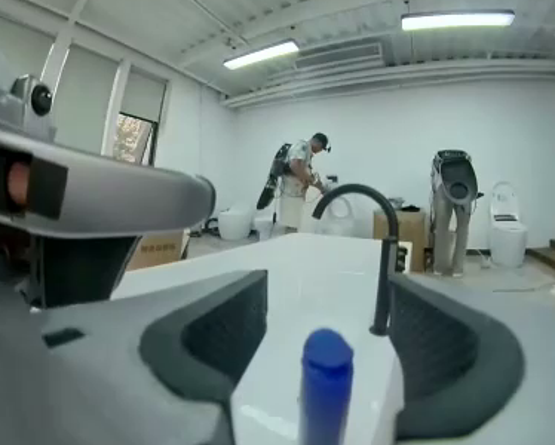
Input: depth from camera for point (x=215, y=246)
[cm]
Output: 347.2
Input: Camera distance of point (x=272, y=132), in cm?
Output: 388.8
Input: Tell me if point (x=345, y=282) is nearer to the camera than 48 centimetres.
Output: No.
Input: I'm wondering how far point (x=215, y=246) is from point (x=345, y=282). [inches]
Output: 108.4
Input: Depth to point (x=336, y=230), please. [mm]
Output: 2813
